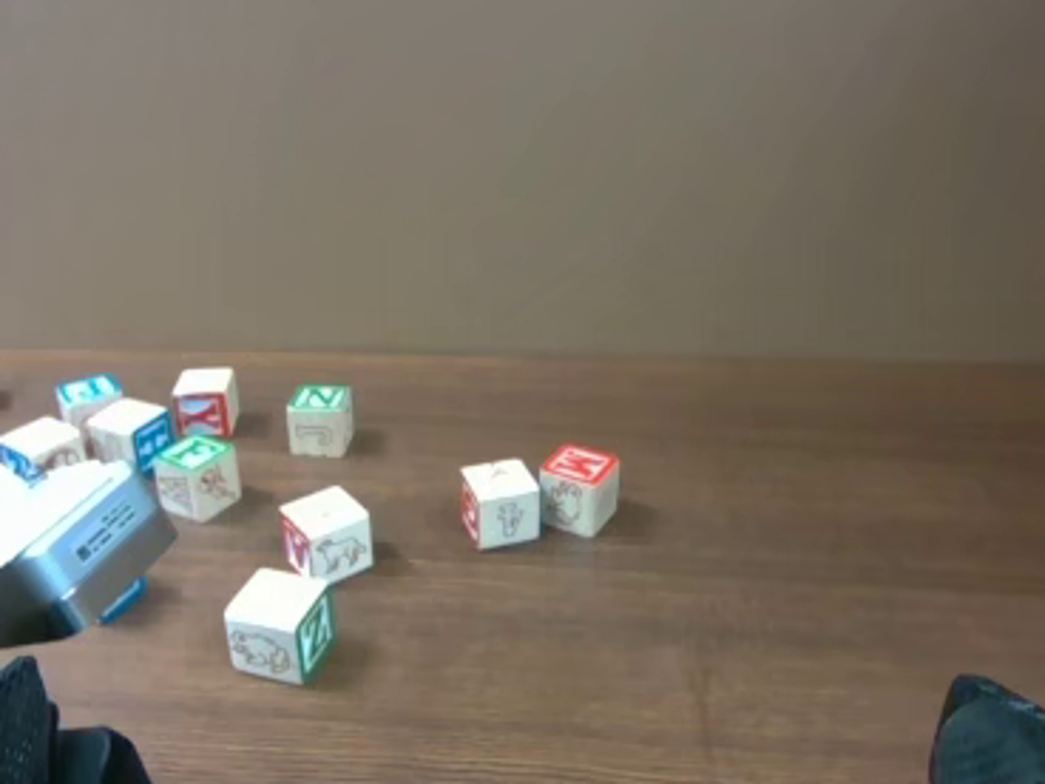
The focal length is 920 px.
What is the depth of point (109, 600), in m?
0.205
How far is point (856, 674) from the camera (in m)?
0.358
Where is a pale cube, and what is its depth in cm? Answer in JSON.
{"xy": [194, 467], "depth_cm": 44.1}
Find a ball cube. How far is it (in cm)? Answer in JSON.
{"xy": [577, 478], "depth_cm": 43.3}
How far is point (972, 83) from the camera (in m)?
0.548
